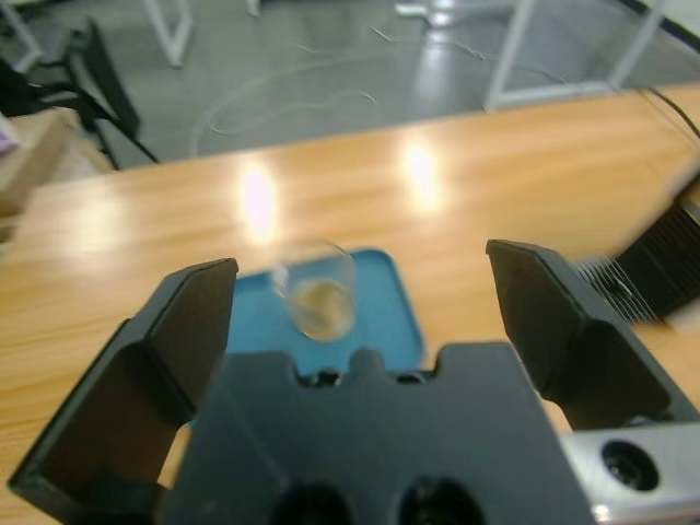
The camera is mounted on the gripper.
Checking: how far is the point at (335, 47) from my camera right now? 2.32 m
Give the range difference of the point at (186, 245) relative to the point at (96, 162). -0.56 m
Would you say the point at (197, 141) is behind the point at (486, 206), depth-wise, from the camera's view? yes
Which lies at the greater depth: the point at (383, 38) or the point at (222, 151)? the point at (383, 38)
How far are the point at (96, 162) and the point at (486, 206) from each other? 1.15 m
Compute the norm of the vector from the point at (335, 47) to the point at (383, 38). 0.36 m
